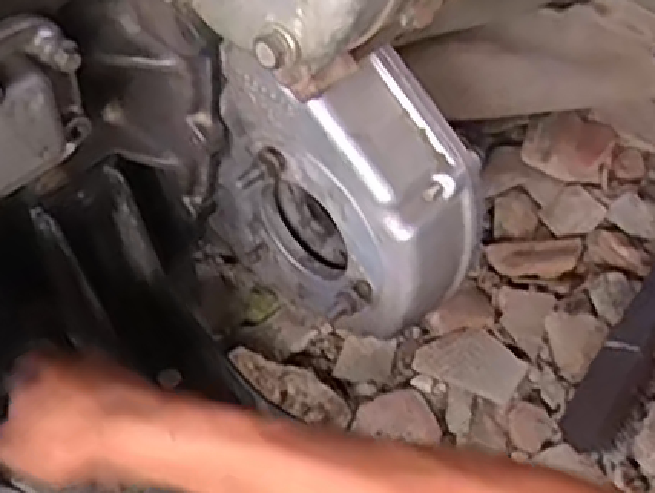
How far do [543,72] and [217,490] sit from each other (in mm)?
599

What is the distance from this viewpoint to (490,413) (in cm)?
69.7

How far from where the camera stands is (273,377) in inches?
27.95

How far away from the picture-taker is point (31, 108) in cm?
39.0

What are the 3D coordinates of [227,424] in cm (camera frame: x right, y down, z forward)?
(-4.3, 7.6, 36.8)

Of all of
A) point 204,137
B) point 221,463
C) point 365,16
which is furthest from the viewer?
point 204,137

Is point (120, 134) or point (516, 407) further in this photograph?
point (516, 407)

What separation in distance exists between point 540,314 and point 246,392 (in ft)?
0.983

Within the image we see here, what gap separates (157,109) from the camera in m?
0.485

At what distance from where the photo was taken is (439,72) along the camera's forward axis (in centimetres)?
85.6

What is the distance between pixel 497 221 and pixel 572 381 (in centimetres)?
17.7

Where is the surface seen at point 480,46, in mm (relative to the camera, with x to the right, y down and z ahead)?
(153, -199, 845)

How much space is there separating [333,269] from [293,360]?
0.251 m

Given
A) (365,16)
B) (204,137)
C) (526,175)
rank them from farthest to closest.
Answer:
1. (526,175)
2. (204,137)
3. (365,16)

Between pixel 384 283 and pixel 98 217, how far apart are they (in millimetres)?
187

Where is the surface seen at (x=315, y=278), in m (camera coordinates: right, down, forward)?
(-0.007, 0.019, 0.509)

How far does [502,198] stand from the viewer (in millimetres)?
816

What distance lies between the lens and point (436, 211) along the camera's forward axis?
43.0 cm

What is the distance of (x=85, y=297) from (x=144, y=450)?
0.514ft

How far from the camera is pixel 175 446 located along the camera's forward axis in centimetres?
37.4

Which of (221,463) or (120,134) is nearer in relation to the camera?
(221,463)

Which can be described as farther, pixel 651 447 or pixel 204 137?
pixel 651 447

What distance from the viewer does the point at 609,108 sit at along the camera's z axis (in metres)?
0.839
